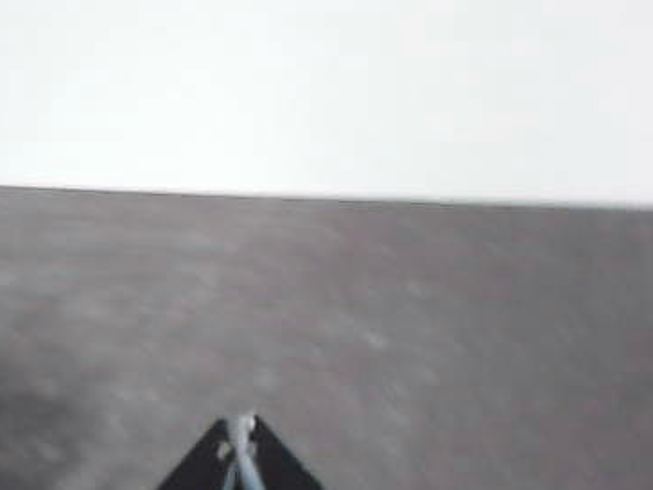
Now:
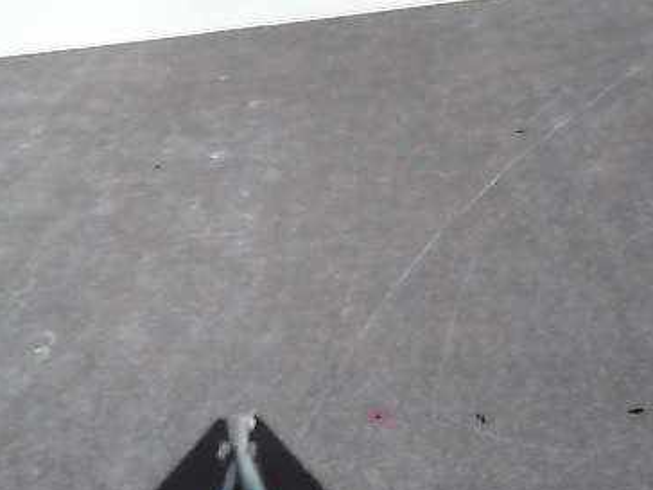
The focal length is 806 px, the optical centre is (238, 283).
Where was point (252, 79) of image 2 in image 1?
[414, 261]
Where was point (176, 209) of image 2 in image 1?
[332, 398]
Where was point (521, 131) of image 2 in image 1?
out of view
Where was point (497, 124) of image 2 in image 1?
out of view
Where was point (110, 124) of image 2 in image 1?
[277, 288]
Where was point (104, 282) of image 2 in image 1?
hidden
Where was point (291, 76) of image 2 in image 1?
[453, 265]
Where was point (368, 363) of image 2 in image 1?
out of view
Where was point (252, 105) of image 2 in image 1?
[412, 291]
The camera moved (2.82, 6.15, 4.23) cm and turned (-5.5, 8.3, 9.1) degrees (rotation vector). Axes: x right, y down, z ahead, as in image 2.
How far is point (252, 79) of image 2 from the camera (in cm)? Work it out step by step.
Match in image 1: (414, 261)
Lens distortion: small
With the camera's turn undone = (414, 261) rotated by (5.5, -8.3, -9.1) degrees = (284, 166)
Parallax in y = 166 − 79 = 87 px
Pixels from centre = 166 − 283 = -117 px
Depth = (focal length × move down − pixels from centre × move ahead) / parallax = (806 × 6.15 − (-117) × 4.23) / 87 = (4956.9 − (-494.91)) / 87 = 5451.81 / 87 = 62.7 cm
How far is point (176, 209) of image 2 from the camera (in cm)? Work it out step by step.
Match in image 1: (332, 398)
Lens distortion: small
With the camera's turn undone = (332, 398) rotated by (5.5, -8.3, -9.1) degrees = (226, 313)
Parallax in y = 313 − 209 = 104 px
Pixels from centre = 313 − 283 = 30 px
Depth = (focal length × move down − pixels from centre × move ahead) / parallax = (806 × 6.15 − 30 × 4.23) / 104 = (4956.9 − 126.9) / 104 = 4830 / 104 = 46.4 cm
